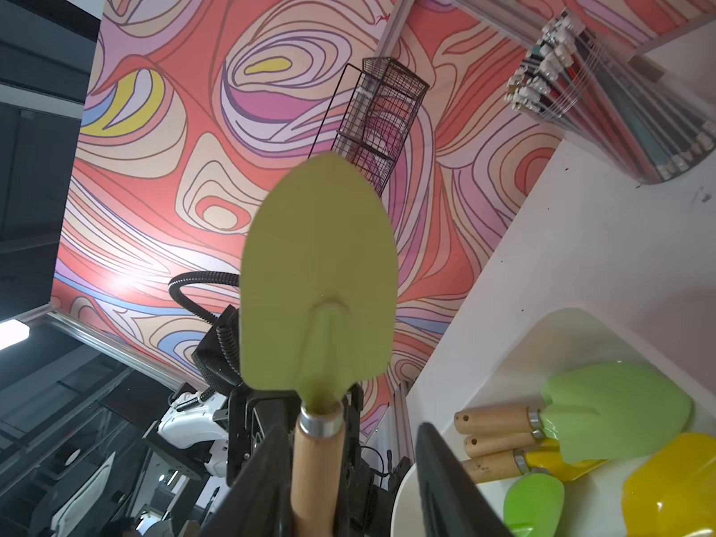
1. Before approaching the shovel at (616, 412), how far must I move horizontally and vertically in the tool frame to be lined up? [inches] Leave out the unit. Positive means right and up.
(+8.5, -4.7)
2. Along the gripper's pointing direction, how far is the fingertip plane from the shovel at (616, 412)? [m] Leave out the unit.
0.108
